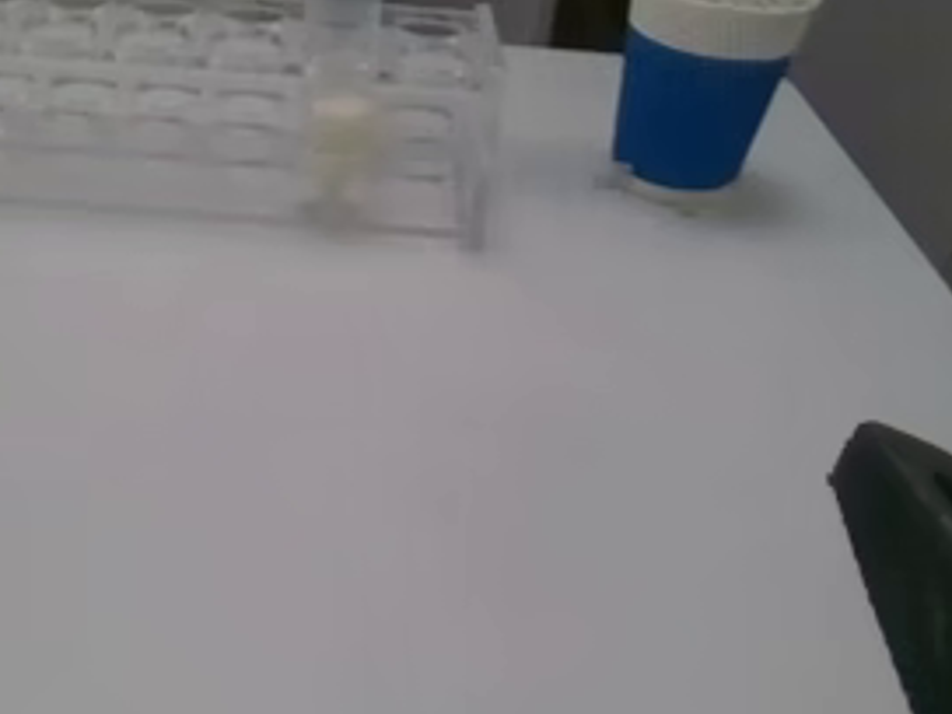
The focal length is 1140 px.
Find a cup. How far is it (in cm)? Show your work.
Position in the image: (719, 1)
Opposite edges: (625, 69), (775, 88)
Span in pixels = sqrt((775 - 625)^2 + (88 - 69)^2) = 151 px
Physical span: about 6.2 cm
Distance from the camera = focal length * physical span / span in pixels = 1140 * 6.2 / 151 = 46.8 cm
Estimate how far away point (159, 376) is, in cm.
38.9
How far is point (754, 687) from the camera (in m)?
0.301
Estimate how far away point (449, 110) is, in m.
0.475
